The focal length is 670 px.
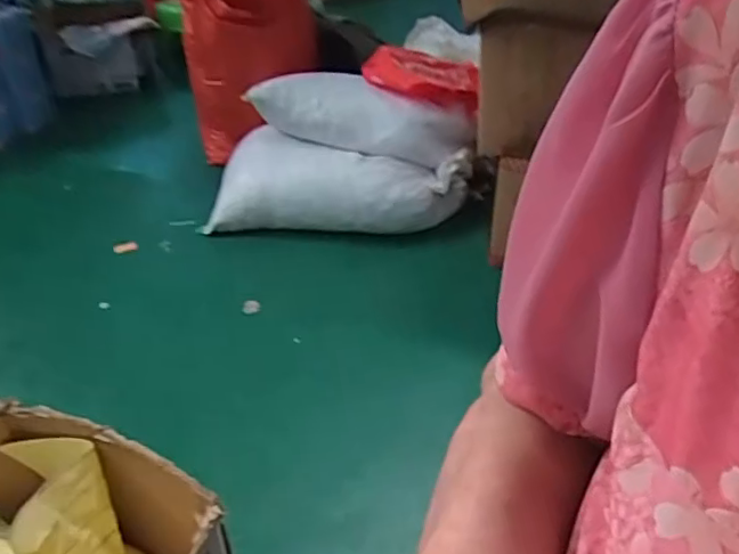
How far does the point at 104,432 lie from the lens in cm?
80.8

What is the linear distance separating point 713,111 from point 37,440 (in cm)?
88.6

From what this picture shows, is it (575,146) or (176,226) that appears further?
(176,226)

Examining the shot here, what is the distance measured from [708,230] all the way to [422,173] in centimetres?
146.6

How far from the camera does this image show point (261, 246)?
165.8 centimetres

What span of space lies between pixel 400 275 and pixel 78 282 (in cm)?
79.3

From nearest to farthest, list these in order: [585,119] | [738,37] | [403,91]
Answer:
[738,37], [585,119], [403,91]

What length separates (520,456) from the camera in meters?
0.30

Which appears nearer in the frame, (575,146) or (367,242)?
(575,146)

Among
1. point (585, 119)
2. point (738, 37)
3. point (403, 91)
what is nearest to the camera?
point (738, 37)

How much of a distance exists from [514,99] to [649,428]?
1.19 metres

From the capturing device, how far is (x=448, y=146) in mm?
1689

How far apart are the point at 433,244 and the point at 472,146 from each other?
26.1cm

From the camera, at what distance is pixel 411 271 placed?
1.75 metres

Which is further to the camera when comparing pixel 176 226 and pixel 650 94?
pixel 176 226

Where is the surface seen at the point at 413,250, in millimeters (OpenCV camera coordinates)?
(111, -68, 1709)

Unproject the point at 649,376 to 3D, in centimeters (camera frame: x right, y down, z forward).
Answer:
(9.3, 3.3, 22.3)

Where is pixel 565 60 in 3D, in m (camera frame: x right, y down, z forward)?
(0.378, -0.418, 1.303)

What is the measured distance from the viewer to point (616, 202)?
226mm

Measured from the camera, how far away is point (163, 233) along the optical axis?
5.487 ft

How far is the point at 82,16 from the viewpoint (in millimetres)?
2222

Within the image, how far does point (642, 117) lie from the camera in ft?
0.68

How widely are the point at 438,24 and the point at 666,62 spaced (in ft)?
5.94
